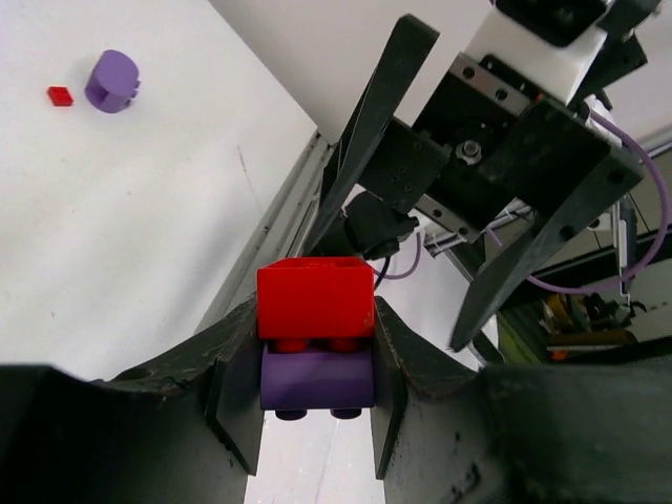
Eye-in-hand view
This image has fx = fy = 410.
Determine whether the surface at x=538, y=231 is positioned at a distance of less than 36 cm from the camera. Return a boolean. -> true
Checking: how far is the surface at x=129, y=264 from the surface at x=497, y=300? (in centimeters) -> Roughly 33.7 cm in a straight line.
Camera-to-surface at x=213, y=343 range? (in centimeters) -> Maybe 9.4 cm.
